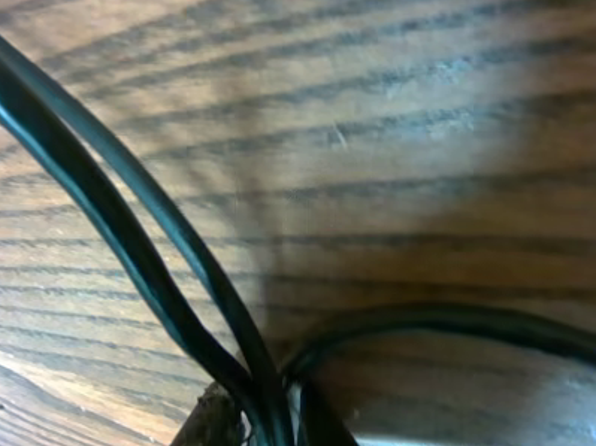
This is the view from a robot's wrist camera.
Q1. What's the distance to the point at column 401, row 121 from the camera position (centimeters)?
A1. 6.9

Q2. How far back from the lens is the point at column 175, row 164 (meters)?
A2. 0.087

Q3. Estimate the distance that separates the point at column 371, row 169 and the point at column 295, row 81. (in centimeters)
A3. 1.7

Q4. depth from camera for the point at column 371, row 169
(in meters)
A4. 0.073

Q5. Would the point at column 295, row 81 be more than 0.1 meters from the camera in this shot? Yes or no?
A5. No.

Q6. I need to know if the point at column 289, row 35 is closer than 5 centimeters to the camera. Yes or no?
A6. No.

